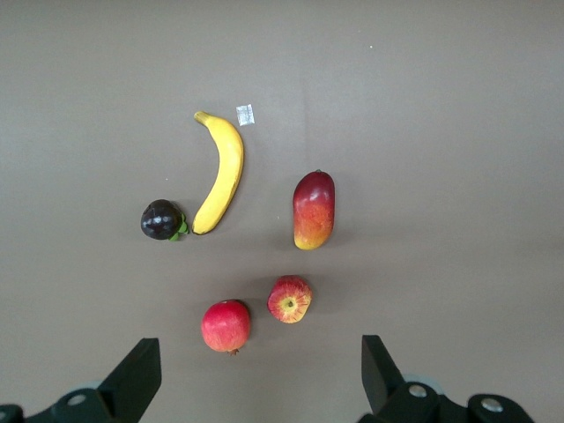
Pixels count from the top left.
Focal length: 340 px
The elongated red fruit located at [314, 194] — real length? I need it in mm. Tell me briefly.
Somewhere around 116 mm.
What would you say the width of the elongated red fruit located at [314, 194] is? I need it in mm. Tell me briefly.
Roughly 60 mm.
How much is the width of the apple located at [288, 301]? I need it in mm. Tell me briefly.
Best guess: 59 mm.
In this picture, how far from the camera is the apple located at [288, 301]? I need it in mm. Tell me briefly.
Maybe 519 mm.
